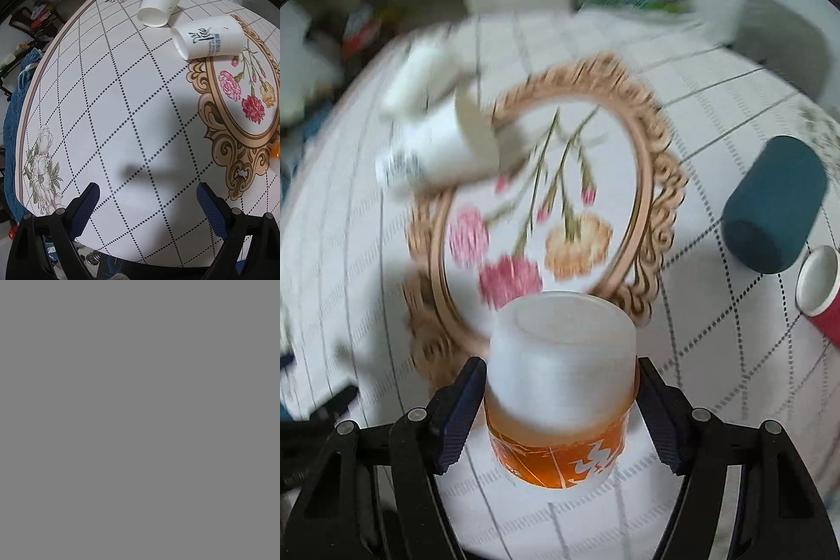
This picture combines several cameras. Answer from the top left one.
I need the actual distance from point (x=68, y=173) to point (x=139, y=57), not the on-screen one. Measure in mm. Roughly is fine. Digits only. 205
Could you estimate how far point (x=131, y=117) is from the camera? Measure in mm. Roughly is fine. Digits only. 167
How far from the camera would you say point (x=139, y=57) is? Measure in mm. Roughly is fine. Digits only. 171
